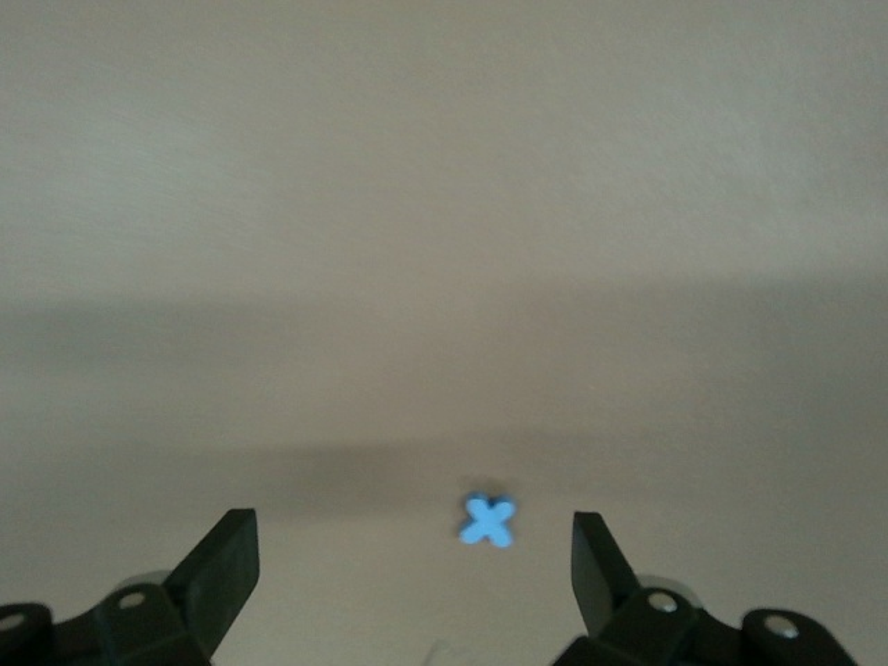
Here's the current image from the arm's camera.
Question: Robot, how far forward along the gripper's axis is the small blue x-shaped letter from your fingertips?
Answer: Approximately 3.5 inches

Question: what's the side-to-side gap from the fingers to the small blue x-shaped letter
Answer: Right 1.2 inches

